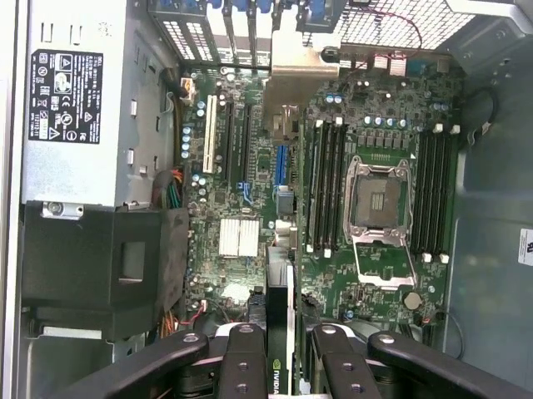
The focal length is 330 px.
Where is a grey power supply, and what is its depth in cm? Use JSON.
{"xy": [72, 100], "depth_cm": 22.9}
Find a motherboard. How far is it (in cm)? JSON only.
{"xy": [241, 166], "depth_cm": 37.0}
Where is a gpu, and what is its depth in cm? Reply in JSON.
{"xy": [278, 323], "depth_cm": 12.8}
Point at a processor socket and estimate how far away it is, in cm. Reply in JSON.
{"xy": [380, 200], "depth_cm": 38.0}
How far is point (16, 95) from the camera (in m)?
0.23
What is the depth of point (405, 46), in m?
0.34
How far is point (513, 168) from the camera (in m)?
0.30
